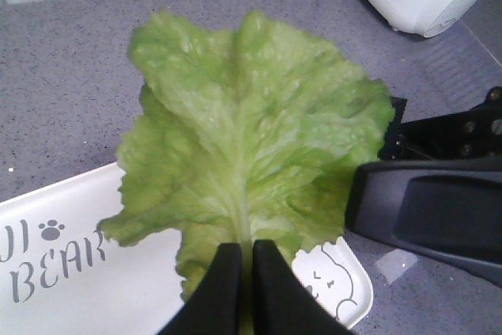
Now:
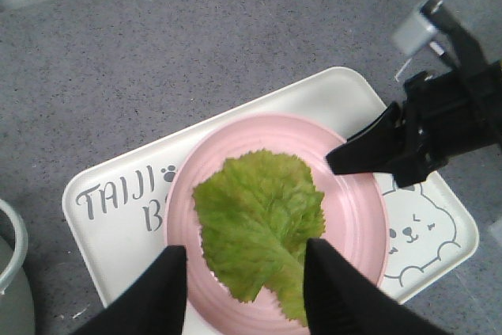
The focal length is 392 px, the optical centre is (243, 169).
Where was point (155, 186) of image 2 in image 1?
[29, 245]
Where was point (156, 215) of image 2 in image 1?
[28, 281]
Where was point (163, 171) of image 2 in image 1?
[41, 227]
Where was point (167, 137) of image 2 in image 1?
[49, 186]
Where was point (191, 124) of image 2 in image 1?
[82, 172]
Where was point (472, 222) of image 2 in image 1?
[367, 280]
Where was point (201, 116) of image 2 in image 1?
[96, 162]
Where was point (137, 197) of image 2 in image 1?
[4, 259]
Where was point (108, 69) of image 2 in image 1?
out of view
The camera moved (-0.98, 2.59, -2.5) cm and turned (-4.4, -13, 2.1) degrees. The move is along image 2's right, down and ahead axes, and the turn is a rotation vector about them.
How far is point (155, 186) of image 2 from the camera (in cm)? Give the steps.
In image 1: (29, 245)
Lens distortion: small
Without the rotation = (29, 245) rotated by (4.4, 13, -2.1) degrees = (137, 214)
Parallax in y = 214 - 186 = 28 px
Pixels from centre = 214 - 169 = 45 px
Depth = (focal length * move down - pixels from centre * move ahead) / parallax = (392 * 2.59 - 45 * (-2.5)) / 28 = (1015.28 - (-112.5)) / 28 = 1127.78 / 28 = 40.3 cm
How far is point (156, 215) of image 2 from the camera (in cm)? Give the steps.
In image 1: (28, 281)
Lens distortion: small
Without the rotation = (28, 281) rotated by (4.4, 13, -2.1) degrees = (138, 246)
Parallax in y = 246 - 215 = 31 px
Pixels from centre = 246 - 169 = 77 px
Depth = (focal length * move down - pixels from centre * move ahead) / parallax = (392 * 2.59 - 77 * (-2.5)) / 31 = (1015.28 - (-192.5)) / 31 = 1207.78 / 31 = 39.0 cm
